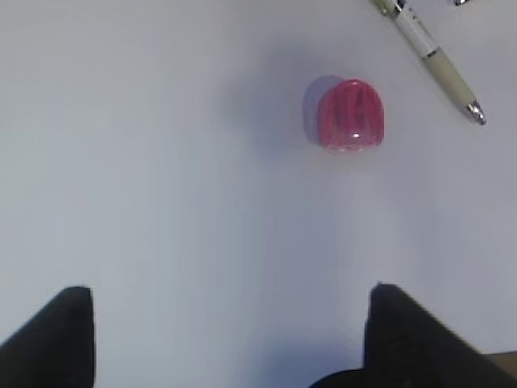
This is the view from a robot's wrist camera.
The forward distance from the fingertips along the approach axis to the pink pencil sharpener at 350,114 is 23.7cm.
With respect to the fingers, the pink pencil sharpener at 350,114 is located on the right.
